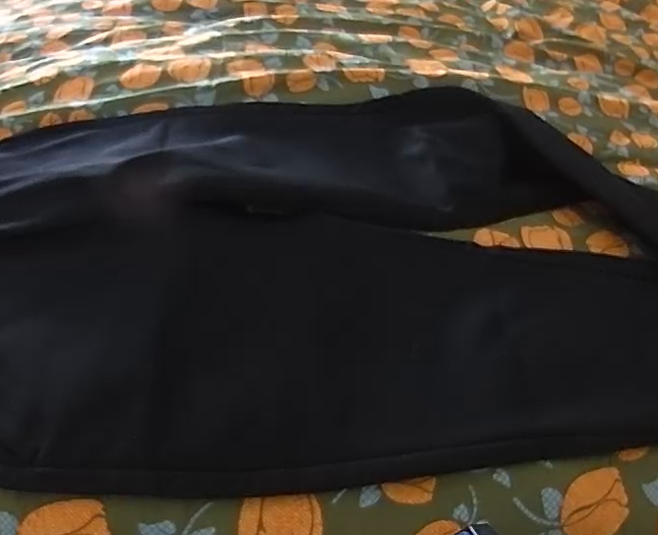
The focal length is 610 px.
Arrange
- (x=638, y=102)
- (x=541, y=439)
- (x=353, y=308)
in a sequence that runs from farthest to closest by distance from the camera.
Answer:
(x=638, y=102), (x=353, y=308), (x=541, y=439)

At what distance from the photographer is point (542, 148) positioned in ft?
1.681

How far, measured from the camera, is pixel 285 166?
0.465 m

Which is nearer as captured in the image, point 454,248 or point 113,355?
point 113,355

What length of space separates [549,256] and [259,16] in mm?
521

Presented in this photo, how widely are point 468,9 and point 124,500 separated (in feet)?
2.878

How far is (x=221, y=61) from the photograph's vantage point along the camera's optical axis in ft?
2.091

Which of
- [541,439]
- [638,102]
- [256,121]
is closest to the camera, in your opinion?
[541,439]

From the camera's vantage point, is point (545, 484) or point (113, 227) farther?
point (113, 227)

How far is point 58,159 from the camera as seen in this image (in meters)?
0.495

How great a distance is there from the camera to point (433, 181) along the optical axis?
18.81 inches

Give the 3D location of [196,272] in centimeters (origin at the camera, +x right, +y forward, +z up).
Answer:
(-8.5, 38.7, -0.3)

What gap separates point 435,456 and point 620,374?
0.503 ft

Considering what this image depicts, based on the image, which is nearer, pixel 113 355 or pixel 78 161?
pixel 113 355

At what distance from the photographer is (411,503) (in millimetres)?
308

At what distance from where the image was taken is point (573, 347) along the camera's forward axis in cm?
38.4

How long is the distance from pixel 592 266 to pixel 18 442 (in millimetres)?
422

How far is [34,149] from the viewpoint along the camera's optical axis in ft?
1.683

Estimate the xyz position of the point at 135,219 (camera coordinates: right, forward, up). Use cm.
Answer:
(-13.5, 41.5, 3.6)

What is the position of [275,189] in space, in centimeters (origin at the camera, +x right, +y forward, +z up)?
(-3.8, 44.8, 5.8)

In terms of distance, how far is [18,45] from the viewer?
28.16 inches

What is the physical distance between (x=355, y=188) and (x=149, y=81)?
11.33 inches

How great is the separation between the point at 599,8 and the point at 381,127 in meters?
0.706
